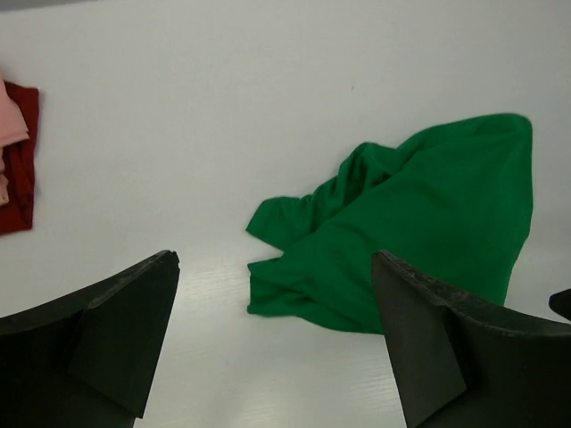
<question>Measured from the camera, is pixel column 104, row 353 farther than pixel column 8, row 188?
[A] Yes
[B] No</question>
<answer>B</answer>
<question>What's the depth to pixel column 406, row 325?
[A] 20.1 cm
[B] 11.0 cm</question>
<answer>B</answer>
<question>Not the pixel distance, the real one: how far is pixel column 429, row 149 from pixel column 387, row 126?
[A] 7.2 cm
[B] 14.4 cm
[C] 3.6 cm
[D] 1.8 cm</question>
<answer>A</answer>
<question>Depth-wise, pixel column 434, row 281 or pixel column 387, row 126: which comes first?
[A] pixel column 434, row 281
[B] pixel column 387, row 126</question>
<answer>A</answer>
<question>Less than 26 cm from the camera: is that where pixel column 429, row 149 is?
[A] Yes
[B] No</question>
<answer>B</answer>
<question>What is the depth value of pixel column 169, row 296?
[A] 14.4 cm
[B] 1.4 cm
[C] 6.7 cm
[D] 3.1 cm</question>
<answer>A</answer>
